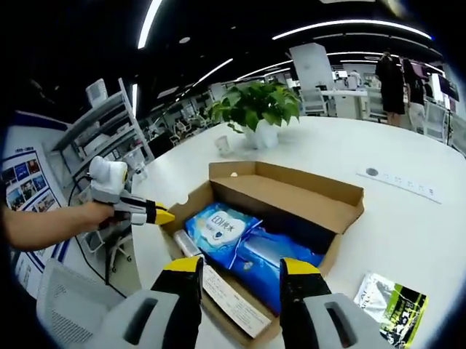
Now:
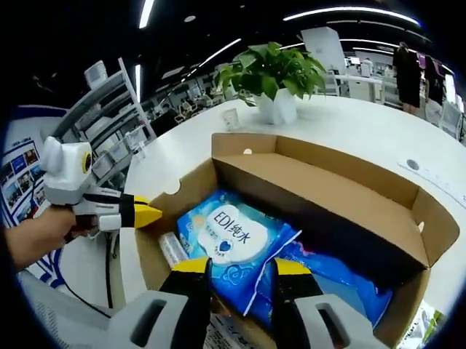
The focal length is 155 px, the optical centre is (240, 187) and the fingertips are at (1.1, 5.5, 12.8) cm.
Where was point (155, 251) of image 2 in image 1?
[171, 240]
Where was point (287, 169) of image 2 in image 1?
[259, 186]
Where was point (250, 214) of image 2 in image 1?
[234, 215]
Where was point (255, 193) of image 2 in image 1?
[238, 202]
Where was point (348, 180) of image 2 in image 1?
[307, 191]
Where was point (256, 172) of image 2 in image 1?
[239, 189]
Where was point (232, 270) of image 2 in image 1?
[223, 247]
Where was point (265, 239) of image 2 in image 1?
[243, 228]
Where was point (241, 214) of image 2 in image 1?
[229, 216]
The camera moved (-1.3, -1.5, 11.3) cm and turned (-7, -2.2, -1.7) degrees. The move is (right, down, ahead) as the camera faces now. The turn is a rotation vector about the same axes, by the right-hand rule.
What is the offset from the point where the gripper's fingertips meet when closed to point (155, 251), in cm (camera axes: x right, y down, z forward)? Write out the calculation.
Same point in image 1: (171, 240)
Lens distortion: significant, but it mostly cancels in the depth
Corrected for the turn = (171, 240) rotated by (7, 2.2, 1.7) degrees = (179, 217)
Parallax in y = 217 - 251 = -34 px
Pixels from centre = 217 - 187 = 30 px
Depth = (focal length * move down - pixels from centre * move ahead) / parallax = (155 * (-1.5) - 30 * 11.3) / (-34) = (-232.5 - 339) / (-34) = -571.5 / (-34) = 16.8 cm
Right of the camera: about -11.2 cm
Down from the camera: about 8.4 cm
Offset = (right, down, depth) - fingertips = (-11.2, 8.4, 16.8) - (1.1, 5.5, 12.8) = (-12.3, 2.9, 4.0) cm
Is that point where the fingertips would close? no
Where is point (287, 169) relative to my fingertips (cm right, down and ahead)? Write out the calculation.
Same point in image 1: (259, 186)
Lens distortion: too large to triangulate
Estimated depth: about 20.4 cm
Right of the camera: about 6.5 cm
Down from the camera: about -2.4 cm
Offset = (right, down, depth) - fingertips = (6.5, -2.4, 20.4) - (1.1, 5.5, 12.8) = (5.4, -7.9, 7.6) cm
Is that point where the fingertips would close? no
